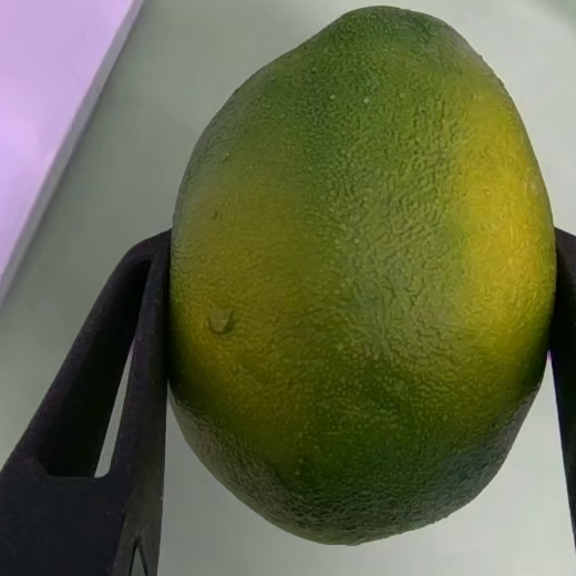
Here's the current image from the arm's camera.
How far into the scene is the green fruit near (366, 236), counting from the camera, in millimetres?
94

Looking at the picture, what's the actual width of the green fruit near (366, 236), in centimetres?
5.8

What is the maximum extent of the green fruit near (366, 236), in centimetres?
8.2

